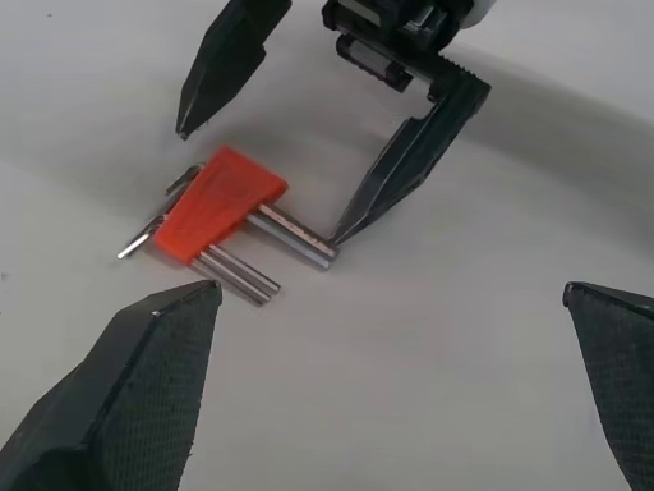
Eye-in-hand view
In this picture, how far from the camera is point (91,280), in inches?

6.5 inches

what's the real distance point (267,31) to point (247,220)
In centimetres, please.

8.5 centimetres

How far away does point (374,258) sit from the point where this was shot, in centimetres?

18.0 centimetres

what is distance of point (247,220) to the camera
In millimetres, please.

185 millimetres

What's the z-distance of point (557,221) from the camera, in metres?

0.200 metres

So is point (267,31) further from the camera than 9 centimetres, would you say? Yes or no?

Yes

